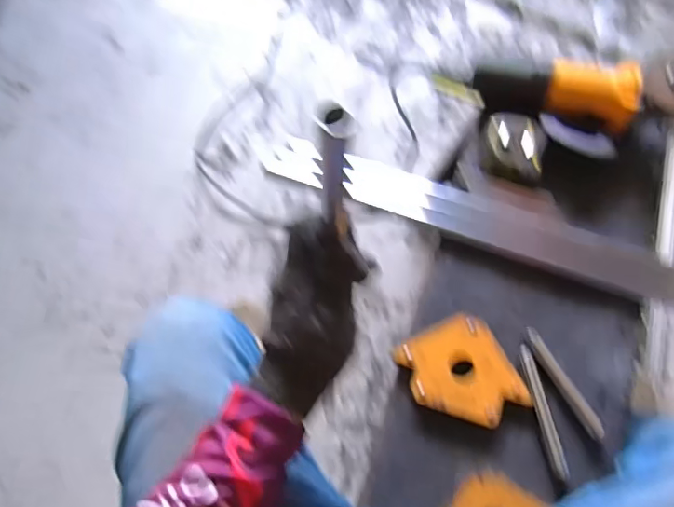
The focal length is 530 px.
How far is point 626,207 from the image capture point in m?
0.661

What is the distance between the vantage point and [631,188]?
2.181 ft

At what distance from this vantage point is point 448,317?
1.963 feet

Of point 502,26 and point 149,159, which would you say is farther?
point 502,26

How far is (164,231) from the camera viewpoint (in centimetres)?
108.1

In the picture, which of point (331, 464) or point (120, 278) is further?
point (120, 278)

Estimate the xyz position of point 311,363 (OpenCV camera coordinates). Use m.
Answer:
(-0.018, 0.078, 0.378)

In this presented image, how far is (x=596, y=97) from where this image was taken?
0.664m

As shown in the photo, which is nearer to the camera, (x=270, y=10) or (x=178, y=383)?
(x=178, y=383)

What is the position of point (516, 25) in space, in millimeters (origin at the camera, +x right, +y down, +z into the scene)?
(422, -536, 1254)

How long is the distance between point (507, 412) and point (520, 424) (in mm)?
17

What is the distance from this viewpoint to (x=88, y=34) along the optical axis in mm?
1241

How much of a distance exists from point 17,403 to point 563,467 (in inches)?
35.77

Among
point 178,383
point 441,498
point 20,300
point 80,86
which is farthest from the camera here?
point 80,86

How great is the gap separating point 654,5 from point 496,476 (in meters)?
1.242

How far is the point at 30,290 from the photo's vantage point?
104.3 cm

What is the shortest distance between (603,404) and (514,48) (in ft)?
2.997

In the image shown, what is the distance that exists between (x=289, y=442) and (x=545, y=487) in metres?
0.316

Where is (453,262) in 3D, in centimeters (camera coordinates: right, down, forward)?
(14.2, 1.1, 64.5)

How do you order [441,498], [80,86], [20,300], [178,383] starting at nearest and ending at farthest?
[178,383]
[441,498]
[20,300]
[80,86]

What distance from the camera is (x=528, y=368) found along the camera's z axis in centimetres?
57.7

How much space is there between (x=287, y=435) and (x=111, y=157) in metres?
0.954

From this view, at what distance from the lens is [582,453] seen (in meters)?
0.552
